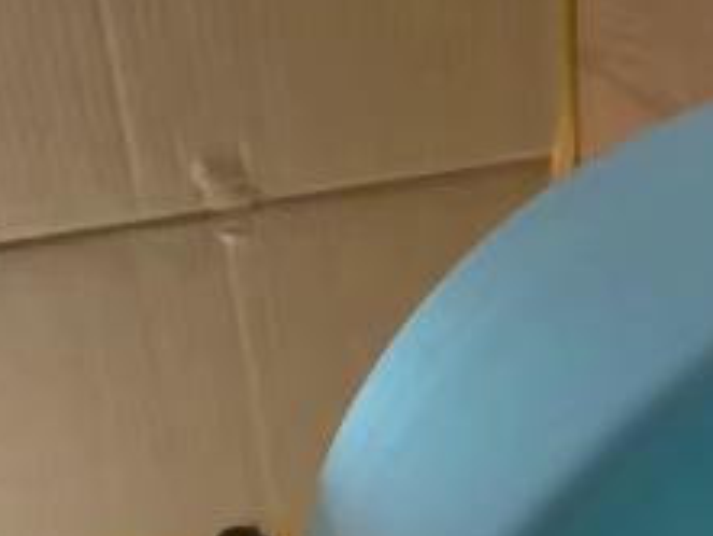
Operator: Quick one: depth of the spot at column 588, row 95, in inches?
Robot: The spot at column 588, row 95 sits about 19.5 inches away.
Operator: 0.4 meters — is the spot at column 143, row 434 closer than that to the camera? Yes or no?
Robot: No
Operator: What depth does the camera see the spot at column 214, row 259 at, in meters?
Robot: I'd say 0.522 meters.
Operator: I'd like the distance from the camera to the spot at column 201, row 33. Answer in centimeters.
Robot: Maybe 47.2 centimeters.
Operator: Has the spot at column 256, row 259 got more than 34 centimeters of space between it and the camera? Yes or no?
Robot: Yes
